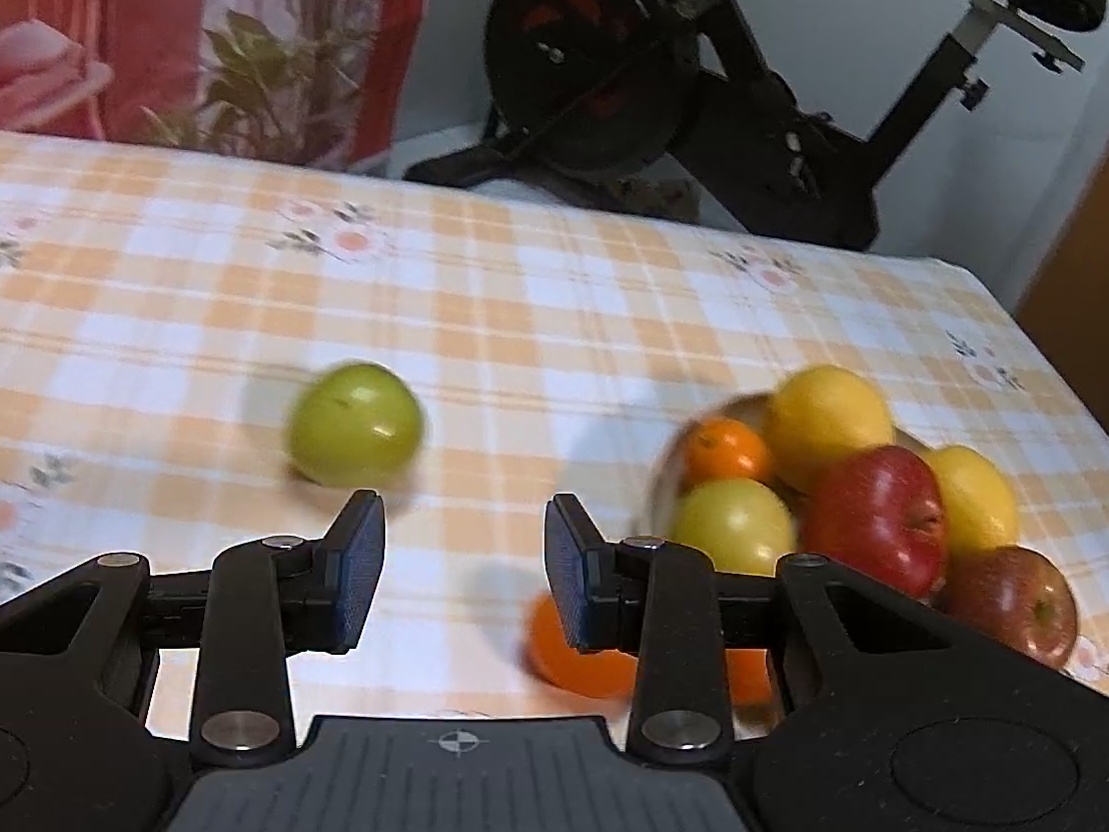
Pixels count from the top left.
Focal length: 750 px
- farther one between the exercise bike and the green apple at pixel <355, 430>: The exercise bike
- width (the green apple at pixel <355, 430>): 2 inches
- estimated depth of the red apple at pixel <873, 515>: 9 inches
